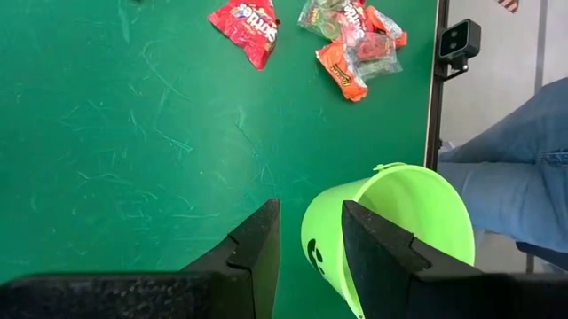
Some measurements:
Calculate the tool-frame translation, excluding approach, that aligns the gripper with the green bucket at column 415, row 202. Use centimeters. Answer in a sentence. Go 12.8 centimetres right and 9.0 centimetres down.
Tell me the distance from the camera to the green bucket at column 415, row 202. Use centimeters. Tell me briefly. Close to 30.8 centimetres.
